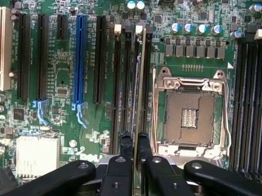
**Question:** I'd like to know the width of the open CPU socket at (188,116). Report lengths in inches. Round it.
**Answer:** about 3 in

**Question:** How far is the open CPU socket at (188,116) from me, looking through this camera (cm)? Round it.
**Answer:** about 24 cm

